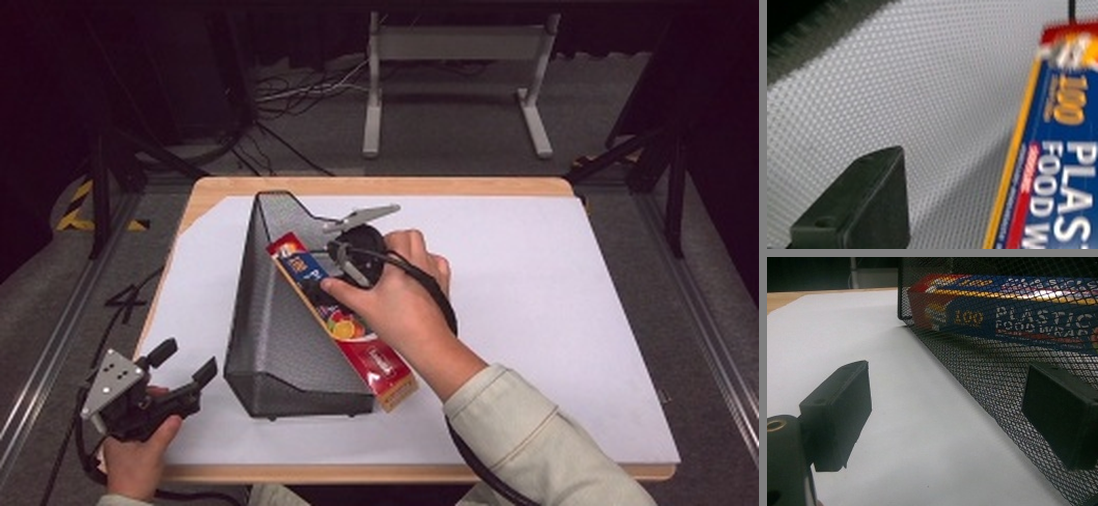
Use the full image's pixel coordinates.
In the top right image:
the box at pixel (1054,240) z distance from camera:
158 millimetres.
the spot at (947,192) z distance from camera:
287 millimetres.
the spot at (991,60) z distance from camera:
294 millimetres.
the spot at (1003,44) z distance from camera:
287 millimetres.
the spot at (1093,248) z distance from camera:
151 millimetres.
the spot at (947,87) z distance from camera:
301 millimetres.
